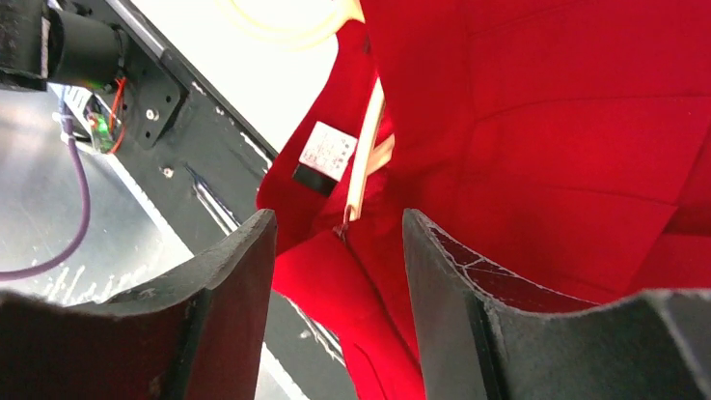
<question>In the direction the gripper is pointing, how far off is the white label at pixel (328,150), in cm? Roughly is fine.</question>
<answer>11 centimeters</answer>
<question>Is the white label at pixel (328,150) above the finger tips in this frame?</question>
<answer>yes</answer>
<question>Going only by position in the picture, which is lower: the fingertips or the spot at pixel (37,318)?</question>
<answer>the spot at pixel (37,318)</answer>
